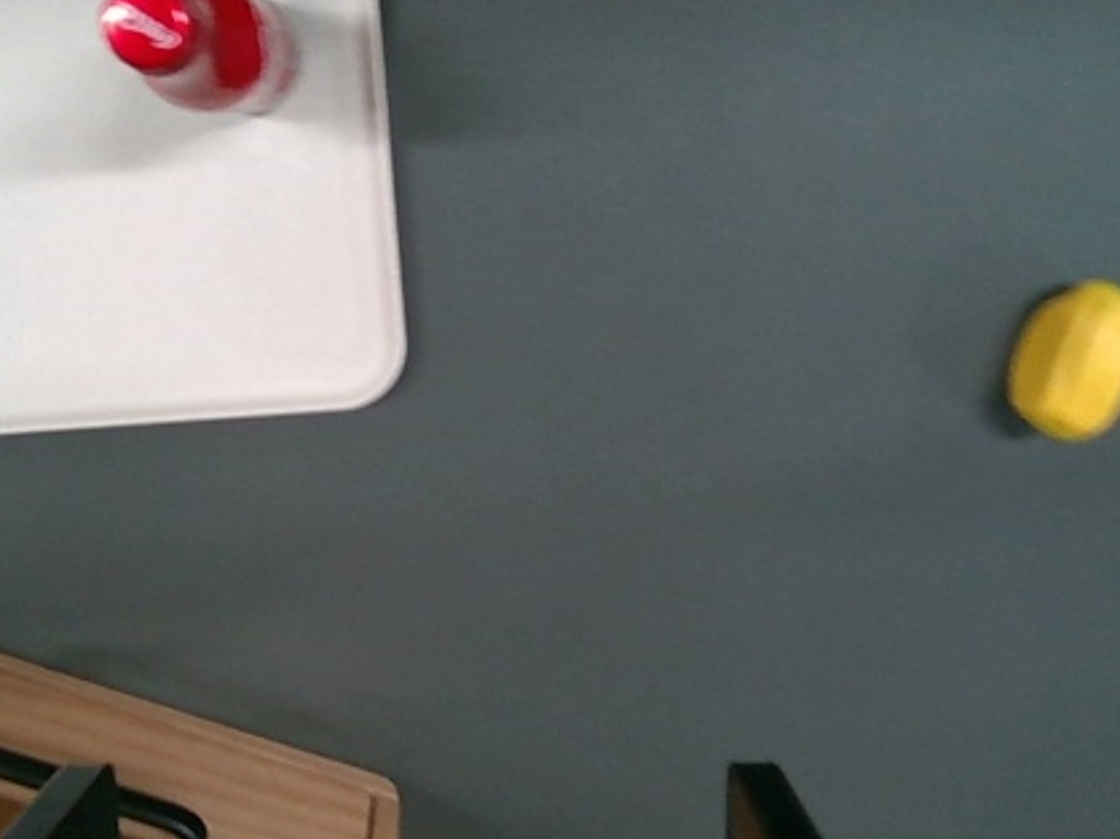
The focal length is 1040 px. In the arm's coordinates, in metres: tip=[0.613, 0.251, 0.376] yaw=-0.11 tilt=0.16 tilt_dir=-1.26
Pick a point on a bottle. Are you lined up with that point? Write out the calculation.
Bottle: pixel (210, 46)
Where the gripper would land: (409, 330)
Offset right in the image ≈ -0.061 m
Offset up in the image ≈ 0.125 m
Image right, in the arm's axes = (cos(yaw), sin(yaw)) = (cos(-0.11), sin(-0.11)) = (0.994, -0.110)
Image up, in the arm's axes = (-sin(yaw), cos(yaw)) = (0.110, 0.994)
Move = offset right × image right + offset up × image up = -0.061 × (0.994, -0.110) + 0.125 × (0.110, 0.994) = (-0.047, 0.131) m
Goal = tip + move = (0.613, 0.251) + (-0.047, 0.131) = (0.566, 0.382) m
Length of the move = √((-0.047)² + 0.131²) = 0.139 m
Lined up (within 0.02 m)? 0.139 ≥ 0.02, so no
